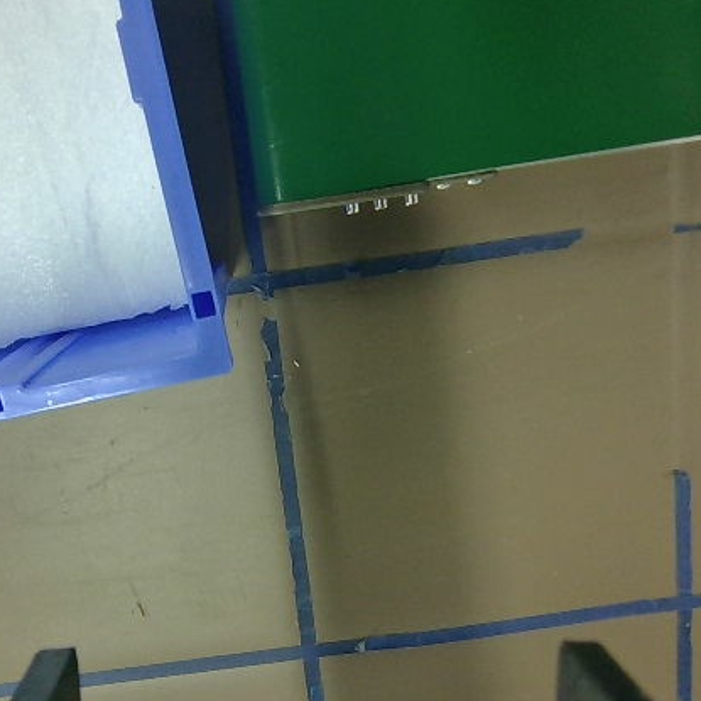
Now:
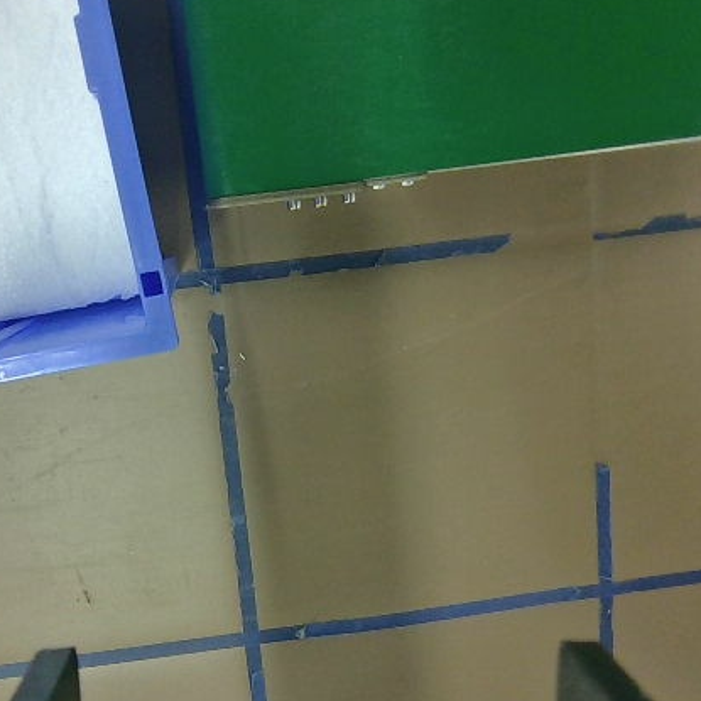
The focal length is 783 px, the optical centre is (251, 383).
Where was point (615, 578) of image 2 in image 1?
[695, 591]
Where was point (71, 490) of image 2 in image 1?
[123, 503]
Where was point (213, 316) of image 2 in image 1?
[266, 322]
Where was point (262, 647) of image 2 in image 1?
[320, 661]
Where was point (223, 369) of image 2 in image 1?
[277, 376]
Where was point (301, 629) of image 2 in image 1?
[361, 642]
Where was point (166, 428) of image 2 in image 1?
[218, 438]
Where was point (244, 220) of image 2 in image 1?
[297, 222]
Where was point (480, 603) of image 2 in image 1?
[549, 617]
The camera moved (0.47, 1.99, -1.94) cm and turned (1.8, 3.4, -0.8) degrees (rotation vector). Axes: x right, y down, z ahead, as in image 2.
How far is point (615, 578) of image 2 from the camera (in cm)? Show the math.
Same point in image 1: (695, 591)
Lens distortion: small
With the camera's turn undone = (695, 591) rotated by (-1.8, -3.4, 0.8) degrees = (636, 616)
Parallax in y = 616 - 578 = 38 px
Pixels from centre = 616 - 383 = 233 px
Depth = (focal length * move down - pixels from centre * move ahead) / parallax = (783 * 1.99 - 233 * (-1.94)) / 38 = (1558.17 - (-452.02)) / 38 = 2010.19 / 38 = 52.9 cm
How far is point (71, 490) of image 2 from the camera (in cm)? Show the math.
Same point in image 1: (123, 503)
Lens distortion: small
With the camera's turn undone = (123, 503) rotated by (-1.8, -3.4, 0.8) degrees = (72, 528)
Parallax in y = 528 - 490 = 38 px
Pixels from centre = 528 - 383 = 145 px
Depth = (focal length * move down - pixels from centre * move ahead) / parallax = (783 * 1.99 - 145 * (-1.94)) / 38 = (1558.17 - (-281.3)) / 38 = 1839.47 / 38 = 48.4 cm
